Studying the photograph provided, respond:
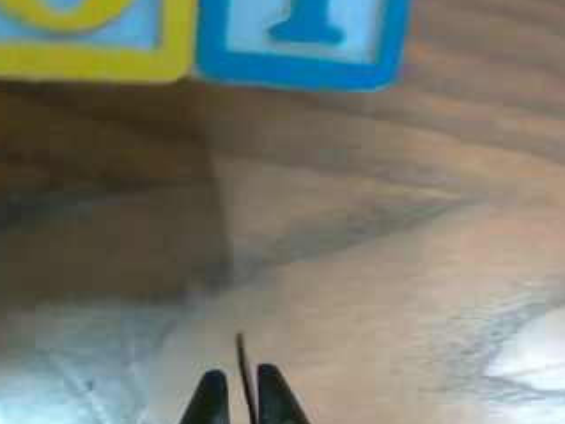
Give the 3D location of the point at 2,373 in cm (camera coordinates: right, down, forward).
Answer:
(-5.0, 2.9, 9.8)

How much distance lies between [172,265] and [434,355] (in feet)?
0.247

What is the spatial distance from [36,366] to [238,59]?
0.068 meters

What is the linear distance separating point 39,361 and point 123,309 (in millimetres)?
17

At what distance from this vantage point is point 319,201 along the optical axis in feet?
0.390

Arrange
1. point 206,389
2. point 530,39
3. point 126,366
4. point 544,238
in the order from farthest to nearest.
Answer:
point 544,238
point 530,39
point 126,366
point 206,389

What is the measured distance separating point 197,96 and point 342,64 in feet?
0.108

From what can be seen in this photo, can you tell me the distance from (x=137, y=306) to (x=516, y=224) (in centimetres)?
9.5

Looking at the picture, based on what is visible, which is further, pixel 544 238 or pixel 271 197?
pixel 544 238

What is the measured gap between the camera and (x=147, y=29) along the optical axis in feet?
0.214

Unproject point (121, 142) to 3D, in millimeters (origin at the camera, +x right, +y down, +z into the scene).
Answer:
(-28, -12, 97)

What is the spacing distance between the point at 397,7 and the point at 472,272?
3.29 inches

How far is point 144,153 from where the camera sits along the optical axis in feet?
0.327

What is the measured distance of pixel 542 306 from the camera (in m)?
0.161

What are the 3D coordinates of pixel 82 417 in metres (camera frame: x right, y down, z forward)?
(-0.039, 0.040, 0.108)

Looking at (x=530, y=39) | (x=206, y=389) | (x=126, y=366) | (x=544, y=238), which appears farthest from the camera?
(x=544, y=238)

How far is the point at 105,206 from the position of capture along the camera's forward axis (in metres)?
0.099

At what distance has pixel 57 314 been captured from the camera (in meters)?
0.100

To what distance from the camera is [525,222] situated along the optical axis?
148 mm

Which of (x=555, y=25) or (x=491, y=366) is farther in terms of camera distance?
(x=491, y=366)

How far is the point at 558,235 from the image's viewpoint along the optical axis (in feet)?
0.511

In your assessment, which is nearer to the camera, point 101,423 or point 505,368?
point 101,423

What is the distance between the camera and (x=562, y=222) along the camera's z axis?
6.10 inches
